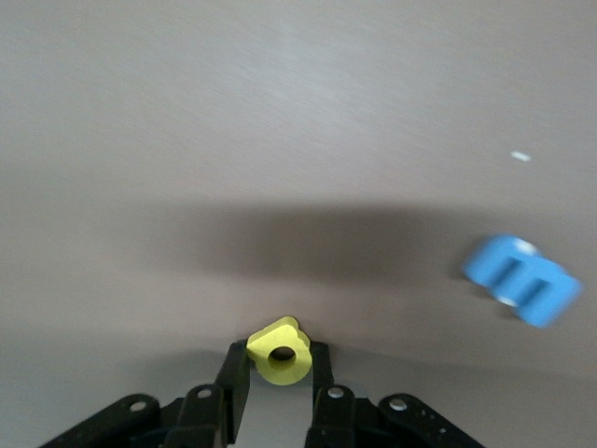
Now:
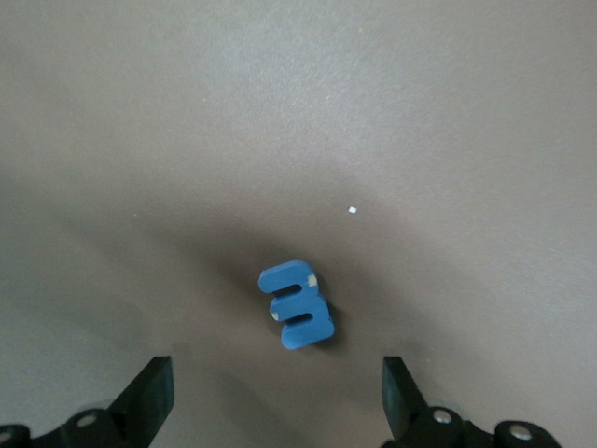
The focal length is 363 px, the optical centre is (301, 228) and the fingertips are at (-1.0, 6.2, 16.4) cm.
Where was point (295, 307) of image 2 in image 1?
[529, 284]
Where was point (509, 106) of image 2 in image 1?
out of view
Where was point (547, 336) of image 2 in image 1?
out of view
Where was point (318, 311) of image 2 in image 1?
[556, 276]
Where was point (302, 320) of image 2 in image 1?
[541, 291]
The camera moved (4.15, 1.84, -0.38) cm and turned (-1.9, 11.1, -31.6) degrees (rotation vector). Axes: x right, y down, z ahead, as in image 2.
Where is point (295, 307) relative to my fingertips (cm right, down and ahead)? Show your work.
In image 1: (529, 284)
Lens distortion: small
Corrected for the turn = (529, 284) rotated by (1.9, -11.1, 31.6) degrees = (390, 351)
Disparity in x = 390 - 295 = 95 px
Pixels from centre = 390 - 301 = 89 px
Depth = (focal length × move right - pixels from centre × move ahead) / disparity = (363 × 4.15 - 89 × (-0.38)) / 95 = (1506.45 - (-33.82)) / 95 = 1540.27 / 95 = 16.2 cm
Right of the camera = (x - centre x) × depth / focal length = (295 - 301) × 16.2 / 363 = -0.3 cm
Down from the camera = (y - centre y) × depth / focal length = (307 - 228) × 16.2 / 363 = 3.5 cm
Offset = (right, down, depth) - fingertips = (-0.3, 3.5, 16.2) - (-1.0, 6.2, 16.4) = (0.7, -2.7, -0.2) cm
If I closed now, would that point be between the fingertips? no
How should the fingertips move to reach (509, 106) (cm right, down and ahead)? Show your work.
In image 1: out of view, so can't triangulate
Depth by eye ≈ 14.9 cm
Right of the camera ≈ 8.7 cm
Down from the camera ≈ -5.0 cm
Offset = (right, down, depth) - fingertips = (8.7, -5.0, 14.9) - (-1.0, 6.2, 16.4) = (9.7, -11.2, -1.5) cm
If I closed now, would that point be between the fingertips? no
